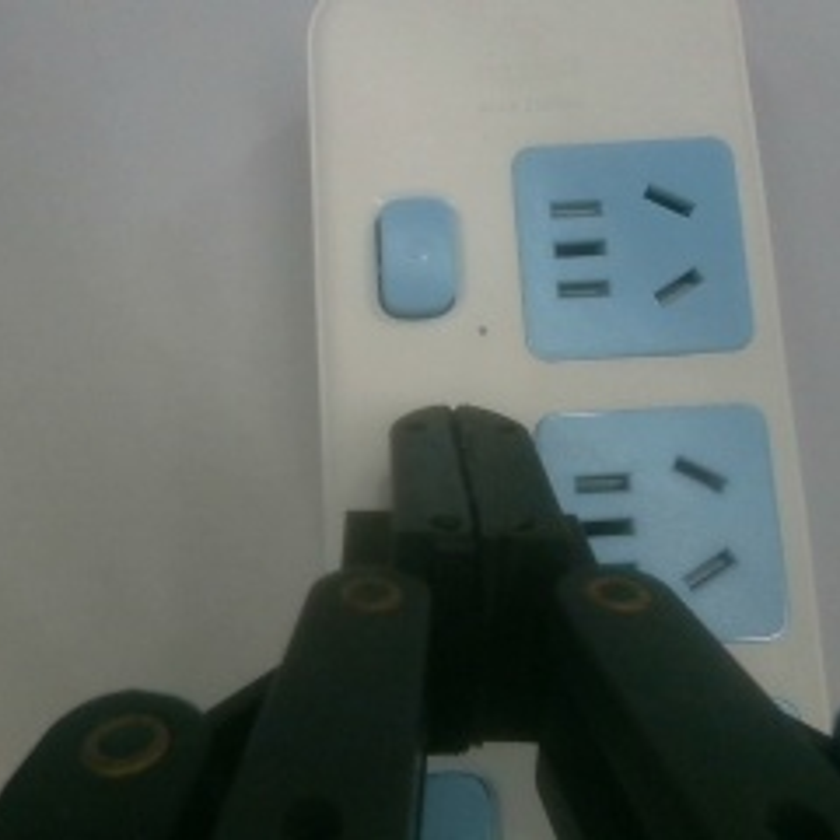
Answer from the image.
**Question:** Find the depth of the blue sockets.
**Answer:** 11.6 cm.

**Question:** Can the hand, opened 2 cm, get around one of the blue sockets? Answer yes or no.
**Answer:** No.

